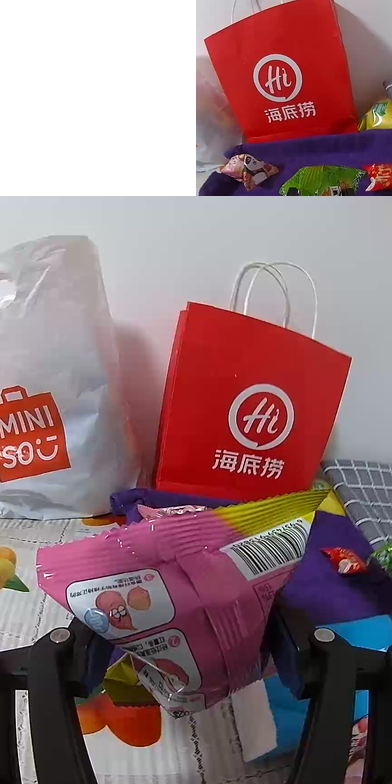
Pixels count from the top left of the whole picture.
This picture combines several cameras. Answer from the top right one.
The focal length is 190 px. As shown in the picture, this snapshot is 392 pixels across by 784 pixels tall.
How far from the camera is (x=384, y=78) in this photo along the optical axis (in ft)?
1.229

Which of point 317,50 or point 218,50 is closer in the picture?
point 317,50

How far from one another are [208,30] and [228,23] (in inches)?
2.30

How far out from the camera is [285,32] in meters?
0.280

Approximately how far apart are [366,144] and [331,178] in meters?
0.221

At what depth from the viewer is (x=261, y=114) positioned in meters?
0.351

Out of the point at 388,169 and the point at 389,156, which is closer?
the point at 388,169

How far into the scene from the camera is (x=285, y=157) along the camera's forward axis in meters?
0.346

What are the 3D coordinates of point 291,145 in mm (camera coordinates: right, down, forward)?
(-5, 88, 345)

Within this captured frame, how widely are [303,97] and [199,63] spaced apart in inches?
12.33

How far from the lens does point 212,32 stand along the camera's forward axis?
413 millimetres

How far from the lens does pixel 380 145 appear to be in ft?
0.905

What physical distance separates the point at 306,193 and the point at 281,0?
1.223 feet

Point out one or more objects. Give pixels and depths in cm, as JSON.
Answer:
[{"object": "purple towel", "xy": [317, 151], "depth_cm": 32.7}, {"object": "small red packet", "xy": [383, 177], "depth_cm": 20.8}, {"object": "yellow packet", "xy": [382, 116], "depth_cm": 31.1}, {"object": "panda-print packet", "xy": [250, 169], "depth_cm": 28.3}, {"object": "red paper bag", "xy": [280, 71], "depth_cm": 30.5}]

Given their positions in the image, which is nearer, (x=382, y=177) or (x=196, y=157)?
(x=382, y=177)

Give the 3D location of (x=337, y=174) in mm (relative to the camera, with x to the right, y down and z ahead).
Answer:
(25, 44, 99)

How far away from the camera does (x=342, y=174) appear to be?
0.101 metres

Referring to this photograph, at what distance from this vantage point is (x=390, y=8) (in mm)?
318
